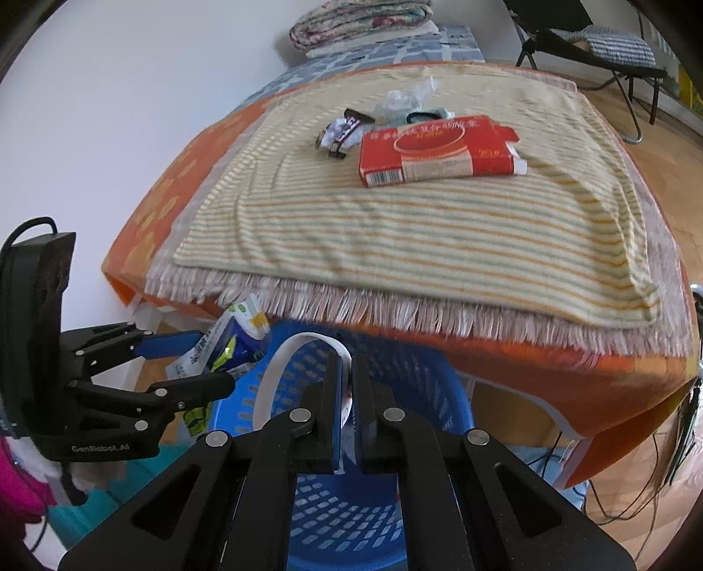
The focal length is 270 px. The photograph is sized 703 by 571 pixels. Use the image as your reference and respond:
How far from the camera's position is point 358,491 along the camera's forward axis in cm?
31.9

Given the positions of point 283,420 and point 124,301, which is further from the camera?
point 124,301

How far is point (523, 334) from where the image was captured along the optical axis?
13.7cm

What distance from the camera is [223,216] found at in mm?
300

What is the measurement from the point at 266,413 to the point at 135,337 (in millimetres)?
113

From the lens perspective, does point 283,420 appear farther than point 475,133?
No

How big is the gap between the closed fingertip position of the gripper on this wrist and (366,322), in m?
0.052

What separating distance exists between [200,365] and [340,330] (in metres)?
0.104

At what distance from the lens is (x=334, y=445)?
0.071 meters

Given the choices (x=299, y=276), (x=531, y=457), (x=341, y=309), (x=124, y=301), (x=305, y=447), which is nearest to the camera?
(x=305, y=447)

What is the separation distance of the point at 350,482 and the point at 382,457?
36.6 centimetres

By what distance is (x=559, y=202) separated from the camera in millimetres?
159

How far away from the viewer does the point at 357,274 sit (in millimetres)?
190

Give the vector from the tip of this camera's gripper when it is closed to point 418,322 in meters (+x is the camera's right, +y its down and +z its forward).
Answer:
(0.045, -0.017, 0.036)

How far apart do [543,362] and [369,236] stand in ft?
0.502

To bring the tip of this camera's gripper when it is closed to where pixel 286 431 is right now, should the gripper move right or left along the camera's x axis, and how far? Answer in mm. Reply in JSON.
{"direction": "left", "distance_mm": 18}

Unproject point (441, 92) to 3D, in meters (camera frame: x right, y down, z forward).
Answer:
(0.138, -0.287, 0.293)

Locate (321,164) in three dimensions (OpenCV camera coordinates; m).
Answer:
(-0.027, -0.141, 0.276)

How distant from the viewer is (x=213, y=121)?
0.843 m

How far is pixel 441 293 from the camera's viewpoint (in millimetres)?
164

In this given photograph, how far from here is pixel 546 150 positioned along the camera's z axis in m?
0.190

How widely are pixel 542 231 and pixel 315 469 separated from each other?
7.99 inches

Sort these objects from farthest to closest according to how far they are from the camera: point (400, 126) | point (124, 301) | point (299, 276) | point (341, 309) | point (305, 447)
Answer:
point (124, 301), point (400, 126), point (299, 276), point (341, 309), point (305, 447)

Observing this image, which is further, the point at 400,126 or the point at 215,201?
the point at 215,201

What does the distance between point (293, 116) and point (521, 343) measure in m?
0.469

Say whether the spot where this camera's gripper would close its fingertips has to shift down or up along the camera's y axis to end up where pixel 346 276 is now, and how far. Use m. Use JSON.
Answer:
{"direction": "up", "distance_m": 0.048}

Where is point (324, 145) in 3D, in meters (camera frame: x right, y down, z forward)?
(-0.024, -0.167, 0.275)
